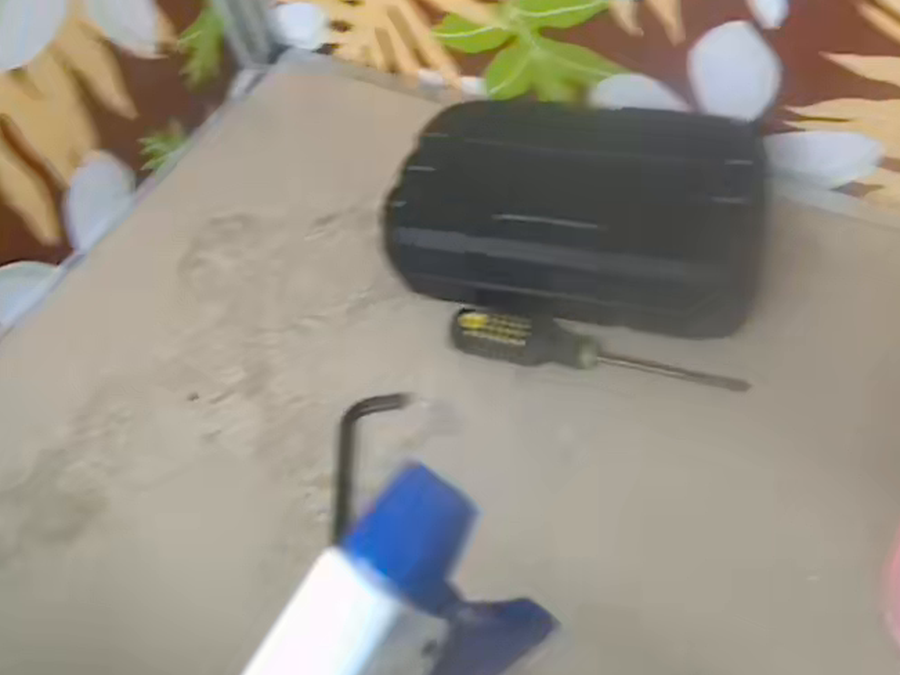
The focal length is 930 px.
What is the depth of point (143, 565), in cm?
56.2
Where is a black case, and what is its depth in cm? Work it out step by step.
Location: (596, 216)
Endpoints: (392, 191), (763, 234)
Size in the image = sqrt((763 - 392)^2 + (234 - 191)^2) = 373 px
Physical size: about 24.2 cm
Distance from the camera = focal length * physical size / size in the image = 930 * 24.2 / 373 = 60.3 cm
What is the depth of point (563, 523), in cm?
53.3
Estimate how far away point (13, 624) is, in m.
0.55
